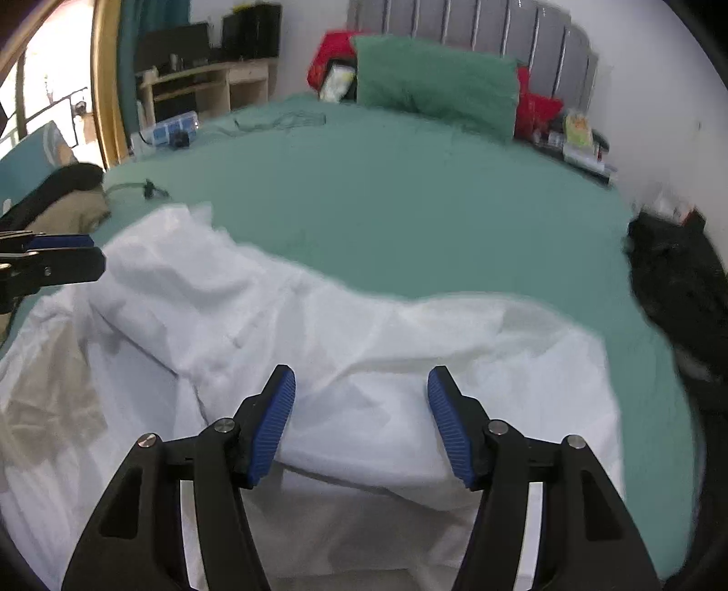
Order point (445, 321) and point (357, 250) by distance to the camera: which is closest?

Point (445, 321), it seems.

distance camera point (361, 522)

9.6 centimetres or so.

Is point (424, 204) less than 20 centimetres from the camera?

No.

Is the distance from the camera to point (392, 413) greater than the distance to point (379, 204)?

No.

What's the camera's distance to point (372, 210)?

The depth is 28.0 centimetres.

